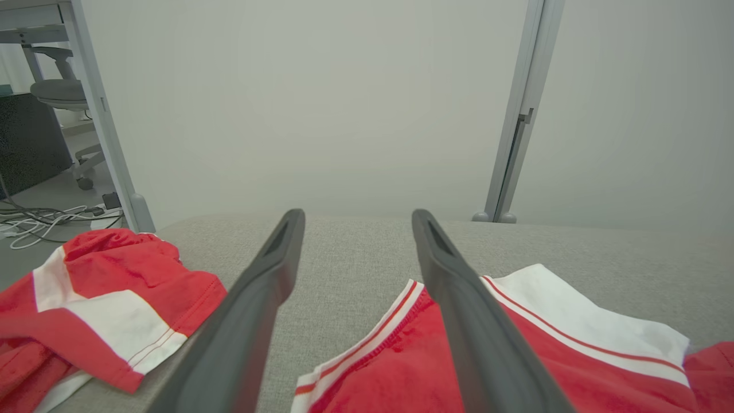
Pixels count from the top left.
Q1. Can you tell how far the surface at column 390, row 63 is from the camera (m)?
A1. about 0.59 m

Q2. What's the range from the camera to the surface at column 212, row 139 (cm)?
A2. about 69 cm

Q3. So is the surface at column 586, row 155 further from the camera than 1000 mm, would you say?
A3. no

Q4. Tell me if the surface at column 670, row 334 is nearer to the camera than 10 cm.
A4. no

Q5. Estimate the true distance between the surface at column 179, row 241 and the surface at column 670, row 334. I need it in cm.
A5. about 52 cm

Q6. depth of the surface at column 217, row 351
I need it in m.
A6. about 0.06 m

